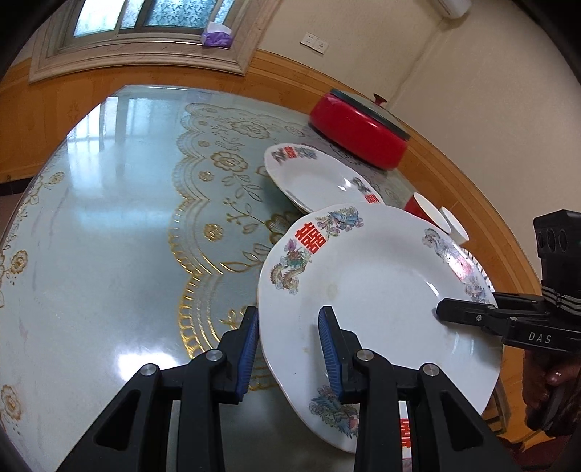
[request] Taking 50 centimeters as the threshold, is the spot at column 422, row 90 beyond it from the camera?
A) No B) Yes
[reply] B
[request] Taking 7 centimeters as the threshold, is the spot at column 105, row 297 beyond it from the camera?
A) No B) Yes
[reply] B
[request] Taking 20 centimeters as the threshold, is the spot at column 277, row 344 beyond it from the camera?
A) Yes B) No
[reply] B
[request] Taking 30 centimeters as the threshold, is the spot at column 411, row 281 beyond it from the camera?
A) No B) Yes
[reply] A
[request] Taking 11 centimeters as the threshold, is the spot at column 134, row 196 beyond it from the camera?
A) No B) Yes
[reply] B
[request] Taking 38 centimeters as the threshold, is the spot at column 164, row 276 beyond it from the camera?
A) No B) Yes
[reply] A
